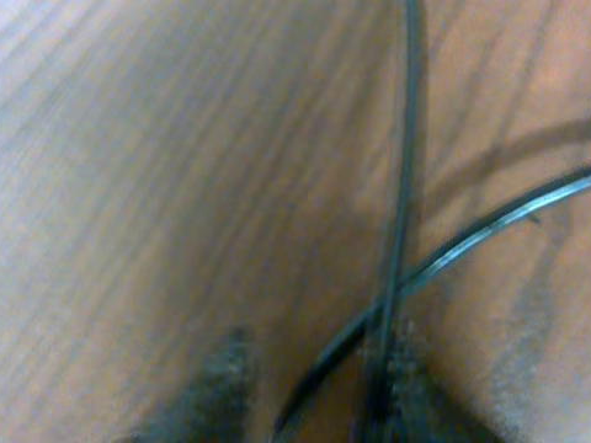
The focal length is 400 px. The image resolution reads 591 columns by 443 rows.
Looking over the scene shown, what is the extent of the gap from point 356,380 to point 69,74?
0.498 feet

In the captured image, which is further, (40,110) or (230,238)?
(40,110)

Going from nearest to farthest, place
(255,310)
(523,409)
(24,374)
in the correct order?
(523,409) → (255,310) → (24,374)

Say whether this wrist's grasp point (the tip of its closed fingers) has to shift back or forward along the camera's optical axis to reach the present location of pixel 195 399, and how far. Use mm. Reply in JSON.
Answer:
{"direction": "back", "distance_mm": 30}

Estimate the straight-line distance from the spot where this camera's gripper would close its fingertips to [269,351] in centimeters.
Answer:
1.5

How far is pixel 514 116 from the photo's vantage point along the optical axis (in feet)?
0.326

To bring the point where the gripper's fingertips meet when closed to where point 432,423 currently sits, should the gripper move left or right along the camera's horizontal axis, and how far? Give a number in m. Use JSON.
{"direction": "right", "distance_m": 0.018}

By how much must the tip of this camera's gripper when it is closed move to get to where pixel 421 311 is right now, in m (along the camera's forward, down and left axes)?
(0.002, -0.012, -0.029)

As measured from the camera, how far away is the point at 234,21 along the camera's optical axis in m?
0.135

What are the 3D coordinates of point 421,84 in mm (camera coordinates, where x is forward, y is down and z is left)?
(109, -38, -35)

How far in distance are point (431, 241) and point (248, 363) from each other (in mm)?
58

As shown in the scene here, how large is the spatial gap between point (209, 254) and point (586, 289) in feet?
0.314

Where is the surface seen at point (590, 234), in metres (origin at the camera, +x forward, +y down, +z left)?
(0.088, 0.003, -0.067)

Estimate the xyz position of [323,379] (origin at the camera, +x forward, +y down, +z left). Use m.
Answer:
(0.101, 0.040, -0.007)

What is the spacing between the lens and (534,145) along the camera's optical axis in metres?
0.096

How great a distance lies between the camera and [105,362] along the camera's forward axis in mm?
123

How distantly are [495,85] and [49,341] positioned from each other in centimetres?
15.5

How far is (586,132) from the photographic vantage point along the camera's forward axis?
0.305 feet

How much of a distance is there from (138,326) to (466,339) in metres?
0.092

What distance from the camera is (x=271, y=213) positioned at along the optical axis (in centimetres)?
11.5

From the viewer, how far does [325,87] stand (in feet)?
0.388

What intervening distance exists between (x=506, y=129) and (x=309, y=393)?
0.083 meters

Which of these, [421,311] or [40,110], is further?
[40,110]

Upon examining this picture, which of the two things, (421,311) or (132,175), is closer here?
(421,311)

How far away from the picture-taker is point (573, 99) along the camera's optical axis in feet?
0.314

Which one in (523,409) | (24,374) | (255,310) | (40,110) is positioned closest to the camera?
(523,409)

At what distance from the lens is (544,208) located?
9.2 centimetres
